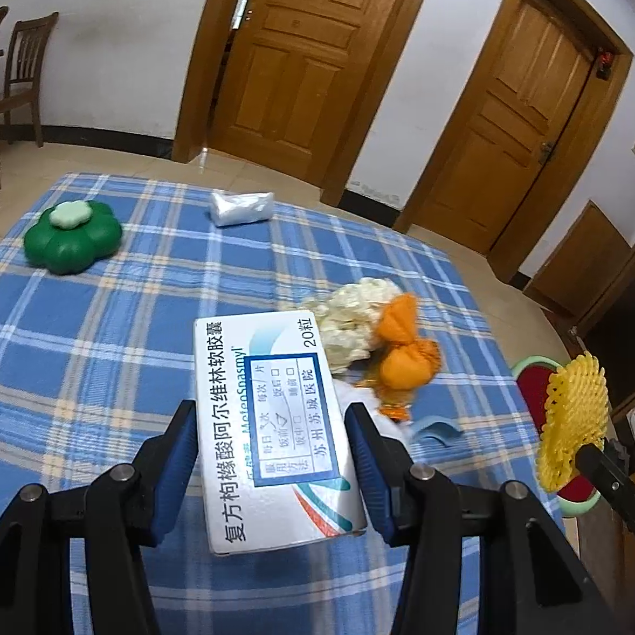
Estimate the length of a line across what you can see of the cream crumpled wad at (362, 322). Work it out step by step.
Actual size ≈ 5.2 cm
Opposite edges: (345, 284), (374, 349)
Size in the image = √((374 − 345)² + (349 − 284)²) = 71 px
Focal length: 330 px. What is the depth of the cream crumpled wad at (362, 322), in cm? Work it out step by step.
Distance = focal length × actual size / size in the image = 330 × 5.2 / 71 = 24.2 cm
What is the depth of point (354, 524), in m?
0.086
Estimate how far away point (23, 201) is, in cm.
113.8
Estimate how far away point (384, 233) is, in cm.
44.3
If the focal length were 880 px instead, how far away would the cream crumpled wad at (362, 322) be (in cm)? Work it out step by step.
Distance = focal length × actual size / size in the image = 880 × 5.2 / 71 = 64.5 cm
